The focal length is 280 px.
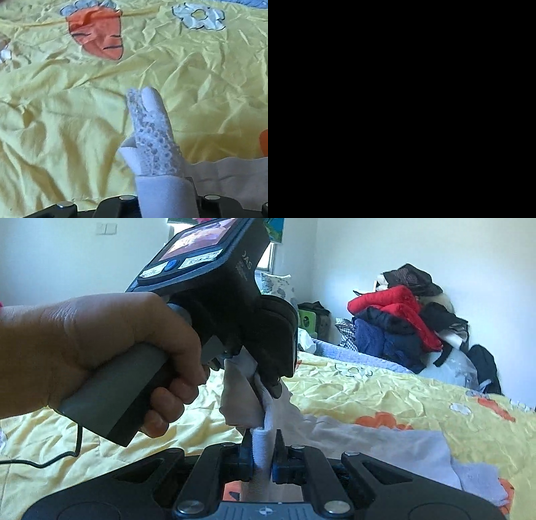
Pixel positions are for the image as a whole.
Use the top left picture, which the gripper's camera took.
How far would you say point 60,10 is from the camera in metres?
0.45

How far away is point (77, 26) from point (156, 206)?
1.197 ft

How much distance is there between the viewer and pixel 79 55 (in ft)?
1.15

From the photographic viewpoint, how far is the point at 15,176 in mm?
220

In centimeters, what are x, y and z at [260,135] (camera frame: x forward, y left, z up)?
(27.0, -12.9, -2.8)

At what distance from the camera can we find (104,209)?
0.09 m

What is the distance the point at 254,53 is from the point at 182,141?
8.99 inches

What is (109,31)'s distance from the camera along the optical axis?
1.335 ft

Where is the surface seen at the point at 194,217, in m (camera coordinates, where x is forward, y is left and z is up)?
(0.090, -0.020, -0.037)

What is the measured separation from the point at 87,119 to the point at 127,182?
7.8cm

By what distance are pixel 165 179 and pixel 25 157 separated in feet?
0.58

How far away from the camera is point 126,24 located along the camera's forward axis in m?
0.43

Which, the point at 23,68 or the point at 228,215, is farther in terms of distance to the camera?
the point at 23,68

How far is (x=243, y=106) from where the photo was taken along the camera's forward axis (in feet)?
0.98

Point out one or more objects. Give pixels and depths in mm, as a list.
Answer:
- yellow carrot-print bed cover (21, 91): 292 mm

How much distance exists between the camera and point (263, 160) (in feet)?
0.81

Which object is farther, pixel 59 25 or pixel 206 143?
pixel 59 25

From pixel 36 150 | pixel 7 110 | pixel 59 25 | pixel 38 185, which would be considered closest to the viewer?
pixel 38 185
